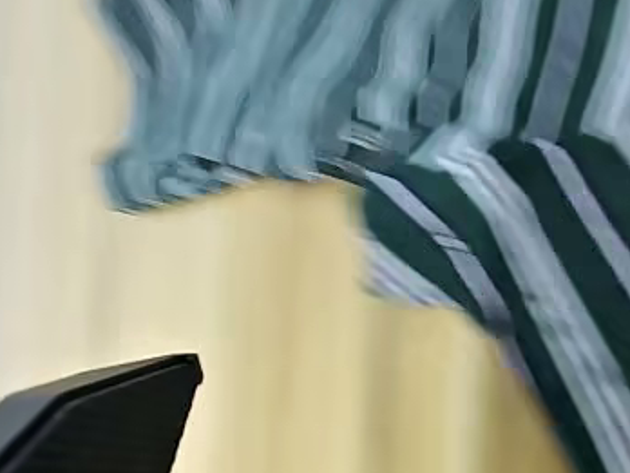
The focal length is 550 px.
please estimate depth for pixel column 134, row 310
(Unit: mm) 319 mm
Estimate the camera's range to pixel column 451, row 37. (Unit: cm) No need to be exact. 18 cm
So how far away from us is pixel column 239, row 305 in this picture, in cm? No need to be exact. 24 cm
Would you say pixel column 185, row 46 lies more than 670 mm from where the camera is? no
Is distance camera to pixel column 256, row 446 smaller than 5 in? no
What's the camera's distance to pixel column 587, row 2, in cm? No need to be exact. 14 cm
